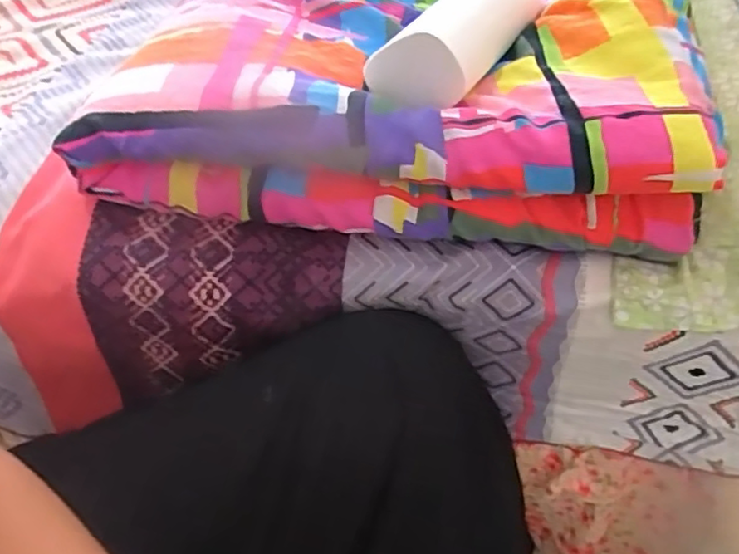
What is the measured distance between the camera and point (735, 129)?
1.375ft

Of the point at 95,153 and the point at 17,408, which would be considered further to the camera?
the point at 17,408

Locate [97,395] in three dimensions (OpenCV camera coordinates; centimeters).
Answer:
(-22.1, 9.5, 52.8)

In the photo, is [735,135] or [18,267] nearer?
[735,135]

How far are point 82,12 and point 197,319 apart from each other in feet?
1.473

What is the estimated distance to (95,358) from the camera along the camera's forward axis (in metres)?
0.499

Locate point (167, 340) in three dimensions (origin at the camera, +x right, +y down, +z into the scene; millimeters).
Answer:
(-149, 46, 474)

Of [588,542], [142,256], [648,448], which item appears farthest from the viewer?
[588,542]

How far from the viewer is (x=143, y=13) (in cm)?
69.0

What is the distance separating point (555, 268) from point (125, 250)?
11.72 inches

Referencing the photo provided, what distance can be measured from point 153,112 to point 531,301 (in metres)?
0.281

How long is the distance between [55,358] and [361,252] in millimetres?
256

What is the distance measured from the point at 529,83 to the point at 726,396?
258 mm

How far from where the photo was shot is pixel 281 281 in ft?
1.465

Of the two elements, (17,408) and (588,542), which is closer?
(17,408)

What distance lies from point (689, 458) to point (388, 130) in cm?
34.1

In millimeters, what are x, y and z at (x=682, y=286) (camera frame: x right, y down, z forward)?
(196, 5, 396)

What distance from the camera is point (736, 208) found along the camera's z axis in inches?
15.99

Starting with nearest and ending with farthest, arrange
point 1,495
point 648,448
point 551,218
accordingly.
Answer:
point 1,495, point 551,218, point 648,448

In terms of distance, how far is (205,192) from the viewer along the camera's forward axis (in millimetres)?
439

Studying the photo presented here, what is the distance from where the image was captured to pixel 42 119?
54.0 centimetres

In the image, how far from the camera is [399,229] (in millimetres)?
425

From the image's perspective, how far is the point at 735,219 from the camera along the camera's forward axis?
40.8 cm
